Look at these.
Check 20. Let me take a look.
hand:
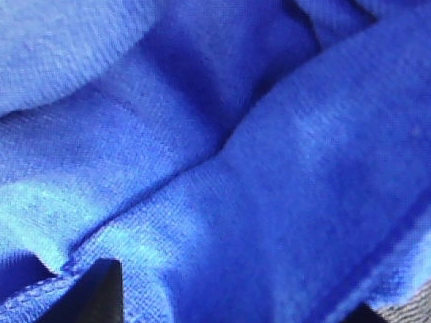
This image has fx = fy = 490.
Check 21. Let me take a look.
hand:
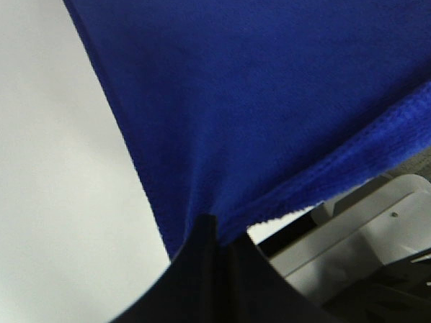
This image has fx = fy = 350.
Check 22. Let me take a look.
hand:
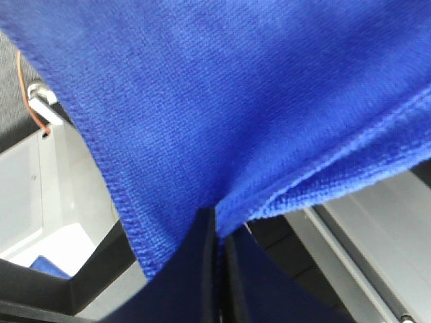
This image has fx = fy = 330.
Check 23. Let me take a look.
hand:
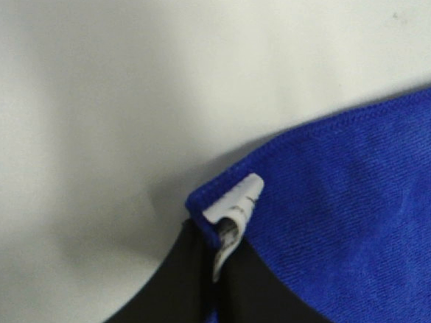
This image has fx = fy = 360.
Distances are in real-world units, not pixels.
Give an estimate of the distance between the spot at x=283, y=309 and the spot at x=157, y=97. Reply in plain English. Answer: approx 7.1 cm
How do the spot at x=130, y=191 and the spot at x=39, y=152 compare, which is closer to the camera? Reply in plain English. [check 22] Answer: The spot at x=130, y=191, I think.
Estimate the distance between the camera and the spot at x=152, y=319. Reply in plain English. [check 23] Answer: Estimated at 6.6 cm.
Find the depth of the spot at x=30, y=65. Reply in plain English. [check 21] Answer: Roughly 29.4 cm.
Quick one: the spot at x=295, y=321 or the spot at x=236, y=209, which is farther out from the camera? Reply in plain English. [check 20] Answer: The spot at x=236, y=209 sits farther back.
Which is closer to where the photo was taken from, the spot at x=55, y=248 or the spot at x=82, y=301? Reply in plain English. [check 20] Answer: The spot at x=82, y=301 is the nearer one.
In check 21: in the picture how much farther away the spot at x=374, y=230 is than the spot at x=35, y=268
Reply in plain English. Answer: 33.9 cm.
